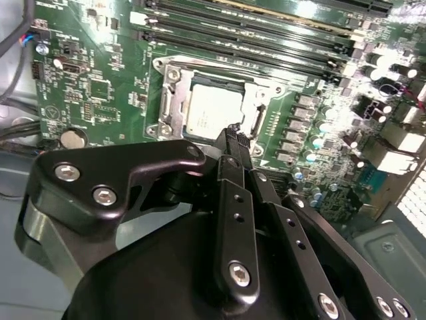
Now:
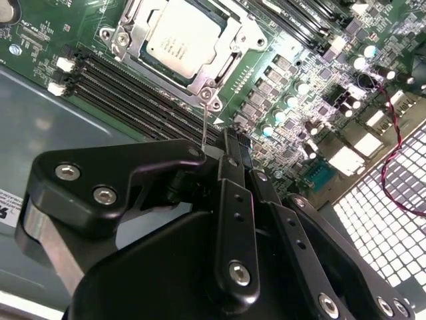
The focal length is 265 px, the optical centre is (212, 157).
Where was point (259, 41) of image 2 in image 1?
[276, 89]
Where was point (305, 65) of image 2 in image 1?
[325, 92]
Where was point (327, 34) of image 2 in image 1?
[335, 65]
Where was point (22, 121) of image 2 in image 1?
hidden
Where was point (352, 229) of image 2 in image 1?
[423, 227]
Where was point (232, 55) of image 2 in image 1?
[258, 109]
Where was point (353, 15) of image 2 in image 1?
[354, 45]
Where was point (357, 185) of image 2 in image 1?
[414, 181]
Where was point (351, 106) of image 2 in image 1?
[382, 111]
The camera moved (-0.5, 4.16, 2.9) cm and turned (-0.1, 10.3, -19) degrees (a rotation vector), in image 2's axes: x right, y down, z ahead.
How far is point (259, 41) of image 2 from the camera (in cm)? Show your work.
In image 1: (276, 89)
Lens distortion: small
Corrected for the turn = (276, 89) rotated by (0.1, -10.3, 19) degrees = (246, 107)
Parallax in y = 107 - 41 = 66 px
Pixels from centre = 107 - 157 = -50 px
Depth = (focal length * move down - pixels from centre * move ahead) / parallax = (265 * 4.16 - (-50) * 2.9) / 66 = (1102.4 - (-145)) / 66 = 1247.4 / 66 = 18.9 cm
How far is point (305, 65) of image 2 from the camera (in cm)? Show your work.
In image 1: (325, 92)
Lens distortion: small
Corrected for the turn = (325, 92) rotated by (0.1, -10.3, 19) degrees = (287, 126)
Parallax in y = 126 - 65 = 61 px
Pixels from centre = 126 - 157 = -31 px
Depth = (focal length * move down - pixels from centre * move ahead) / parallax = (265 * 4.16 - (-31) * 2.9) / 61 = (1102.4 - (-89.9)) / 61 = 1192.3 / 61 = 19.5 cm
